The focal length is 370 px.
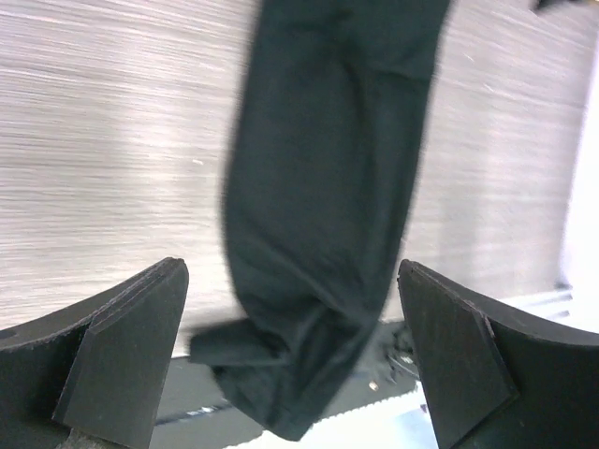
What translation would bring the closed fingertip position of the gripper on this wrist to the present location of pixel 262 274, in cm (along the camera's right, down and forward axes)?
(-3.2, 2.7, 19.9)

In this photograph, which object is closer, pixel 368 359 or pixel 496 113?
pixel 368 359

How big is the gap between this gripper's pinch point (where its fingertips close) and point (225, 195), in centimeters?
18.9

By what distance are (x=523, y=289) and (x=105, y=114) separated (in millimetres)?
597

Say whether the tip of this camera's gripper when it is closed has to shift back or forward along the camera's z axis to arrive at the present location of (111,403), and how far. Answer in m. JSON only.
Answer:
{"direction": "back", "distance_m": 0.059}

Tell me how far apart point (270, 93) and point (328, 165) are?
8.8cm

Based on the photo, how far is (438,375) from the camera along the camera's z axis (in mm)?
111

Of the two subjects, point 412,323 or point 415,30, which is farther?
point 415,30

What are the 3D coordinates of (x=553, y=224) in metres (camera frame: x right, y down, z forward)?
(0.400, -0.002, 0.574)

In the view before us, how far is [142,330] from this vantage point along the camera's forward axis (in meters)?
0.108

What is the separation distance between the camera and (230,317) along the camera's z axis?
1.126 feet

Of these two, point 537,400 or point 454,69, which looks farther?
point 454,69

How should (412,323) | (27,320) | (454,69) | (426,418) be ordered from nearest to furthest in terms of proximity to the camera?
1. (412,323)
2. (27,320)
3. (454,69)
4. (426,418)

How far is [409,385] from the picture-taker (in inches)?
18.58

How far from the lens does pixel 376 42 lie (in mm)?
366

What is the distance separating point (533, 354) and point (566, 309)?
2.340 ft

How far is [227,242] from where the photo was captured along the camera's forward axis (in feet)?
1.081

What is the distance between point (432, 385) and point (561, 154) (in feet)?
1.923

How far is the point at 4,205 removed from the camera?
0.824 ft

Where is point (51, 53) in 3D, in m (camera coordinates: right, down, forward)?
(-0.172, -0.119, 0.250)

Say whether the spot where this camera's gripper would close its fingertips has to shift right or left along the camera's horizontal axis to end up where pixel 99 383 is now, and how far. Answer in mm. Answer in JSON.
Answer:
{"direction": "left", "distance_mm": 43}

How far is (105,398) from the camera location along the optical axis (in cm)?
8.7

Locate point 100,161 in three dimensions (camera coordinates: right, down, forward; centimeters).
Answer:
(-15.0, -4.9, 27.4)

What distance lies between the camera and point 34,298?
10.57 inches

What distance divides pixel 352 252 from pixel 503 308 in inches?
11.73

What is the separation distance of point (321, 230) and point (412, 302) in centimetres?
23.8

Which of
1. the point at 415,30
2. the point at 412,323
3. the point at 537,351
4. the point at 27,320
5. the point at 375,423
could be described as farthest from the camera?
the point at 375,423
